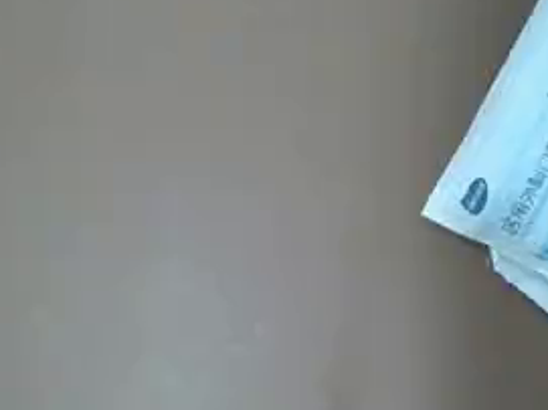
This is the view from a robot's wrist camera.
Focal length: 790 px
Estimate how far from the lens the spot at pixel (x=150, y=198) is. Measure in inches.
Answer:
23.4
I'd like the distance from the camera to the spot at pixel (x=255, y=322). Measure in inches.
Answer:
23.2
Distance of the spot at pixel (x=142, y=340) from the lens? Measure in inches.
Answer:
23.6
